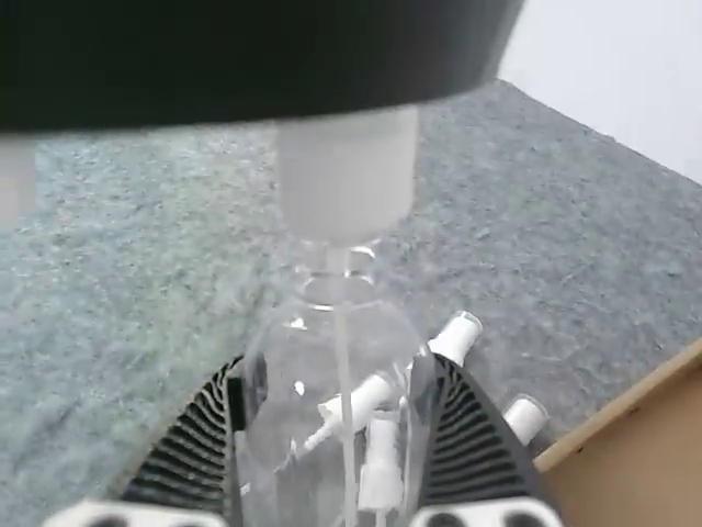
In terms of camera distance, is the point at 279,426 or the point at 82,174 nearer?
the point at 279,426

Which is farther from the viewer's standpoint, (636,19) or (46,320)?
(636,19)

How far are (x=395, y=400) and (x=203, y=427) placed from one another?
0.042 m

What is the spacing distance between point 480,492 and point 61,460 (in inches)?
8.44

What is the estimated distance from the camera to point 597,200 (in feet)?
1.225

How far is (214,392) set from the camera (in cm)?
10.5

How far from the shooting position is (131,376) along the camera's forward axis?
0.811ft

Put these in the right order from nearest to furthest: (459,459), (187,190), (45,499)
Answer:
1. (459,459)
2. (45,499)
3. (187,190)

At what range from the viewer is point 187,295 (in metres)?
0.275

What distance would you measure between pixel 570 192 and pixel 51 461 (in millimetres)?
367

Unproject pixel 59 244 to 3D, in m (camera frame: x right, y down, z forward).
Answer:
(-0.176, -0.012, 0.291)

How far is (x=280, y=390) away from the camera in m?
0.111

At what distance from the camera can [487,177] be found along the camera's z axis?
38.3 cm

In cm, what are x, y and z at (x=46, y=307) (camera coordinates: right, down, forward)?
(-16.9, 2.3, 26.7)

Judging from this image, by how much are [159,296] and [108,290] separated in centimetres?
2.9

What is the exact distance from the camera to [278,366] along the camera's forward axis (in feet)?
0.371

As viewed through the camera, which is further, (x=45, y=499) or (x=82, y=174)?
(x=82, y=174)

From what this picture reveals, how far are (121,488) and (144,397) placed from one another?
180 mm

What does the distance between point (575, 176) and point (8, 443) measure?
0.399 meters

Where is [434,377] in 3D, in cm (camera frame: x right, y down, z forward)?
(1.7, 2.6, 11.3)

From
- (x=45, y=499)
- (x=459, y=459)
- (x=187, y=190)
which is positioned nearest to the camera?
(x=459, y=459)

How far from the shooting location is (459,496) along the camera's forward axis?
82 millimetres

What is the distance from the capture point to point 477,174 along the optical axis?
384mm
